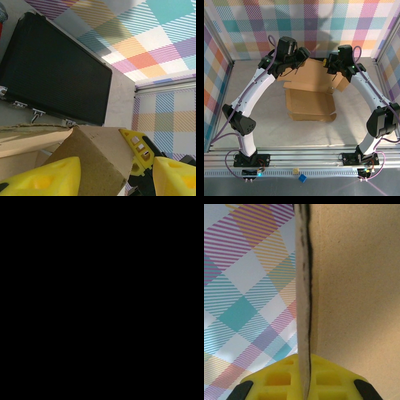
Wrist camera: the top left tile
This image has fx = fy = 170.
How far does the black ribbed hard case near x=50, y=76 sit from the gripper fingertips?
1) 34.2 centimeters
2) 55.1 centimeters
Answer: 1)
